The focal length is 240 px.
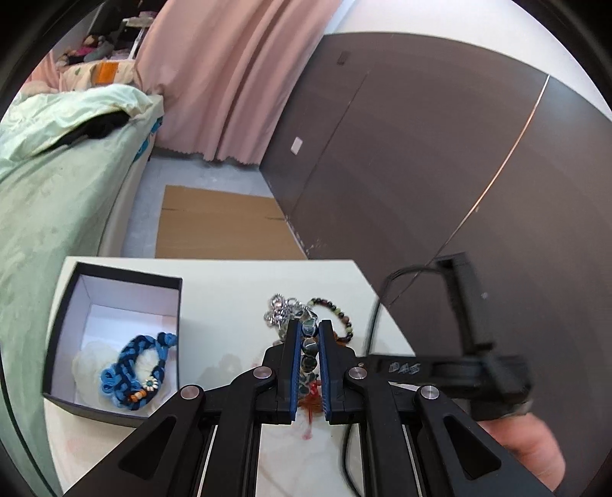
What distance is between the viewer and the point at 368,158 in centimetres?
79.4

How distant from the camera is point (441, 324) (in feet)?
1.871

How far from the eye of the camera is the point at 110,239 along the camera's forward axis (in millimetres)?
398

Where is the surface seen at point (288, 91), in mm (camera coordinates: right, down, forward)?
(-123, -1113, 1205)

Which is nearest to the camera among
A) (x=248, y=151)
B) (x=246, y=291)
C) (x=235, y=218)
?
(x=246, y=291)

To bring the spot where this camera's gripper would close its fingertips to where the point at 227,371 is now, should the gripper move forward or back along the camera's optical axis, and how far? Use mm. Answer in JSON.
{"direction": "forward", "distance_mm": 54}

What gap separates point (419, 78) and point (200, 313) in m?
0.942

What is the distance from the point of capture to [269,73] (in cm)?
104.5

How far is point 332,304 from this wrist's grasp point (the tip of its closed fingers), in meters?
0.169

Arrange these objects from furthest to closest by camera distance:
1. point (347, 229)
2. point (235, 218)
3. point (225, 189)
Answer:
point (225, 189), point (235, 218), point (347, 229)

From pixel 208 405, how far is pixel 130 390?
0.117m

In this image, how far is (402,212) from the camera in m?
0.689

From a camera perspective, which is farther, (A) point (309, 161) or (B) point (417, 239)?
(A) point (309, 161)

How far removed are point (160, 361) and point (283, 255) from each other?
895 mm

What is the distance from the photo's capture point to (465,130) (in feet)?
1.581

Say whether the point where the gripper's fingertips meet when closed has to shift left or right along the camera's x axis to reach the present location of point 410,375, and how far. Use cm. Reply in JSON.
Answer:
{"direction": "right", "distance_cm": 6.6}

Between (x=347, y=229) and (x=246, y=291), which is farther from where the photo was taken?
(x=347, y=229)

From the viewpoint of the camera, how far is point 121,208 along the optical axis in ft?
1.599

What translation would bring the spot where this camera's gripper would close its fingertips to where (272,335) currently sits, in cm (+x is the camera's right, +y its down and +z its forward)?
(-3.6, 3.7, 10.4)

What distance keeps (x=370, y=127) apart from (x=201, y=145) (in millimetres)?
1066

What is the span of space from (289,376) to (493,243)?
1.998ft

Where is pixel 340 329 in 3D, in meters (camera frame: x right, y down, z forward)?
(0.040, 0.077, 0.277)

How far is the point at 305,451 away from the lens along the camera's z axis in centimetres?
15.6

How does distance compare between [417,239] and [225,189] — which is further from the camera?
[225,189]

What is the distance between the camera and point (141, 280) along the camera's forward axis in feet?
0.504

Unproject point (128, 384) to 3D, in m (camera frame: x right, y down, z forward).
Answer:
(-0.132, 0.087, 0.119)

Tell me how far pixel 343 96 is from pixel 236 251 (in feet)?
2.856
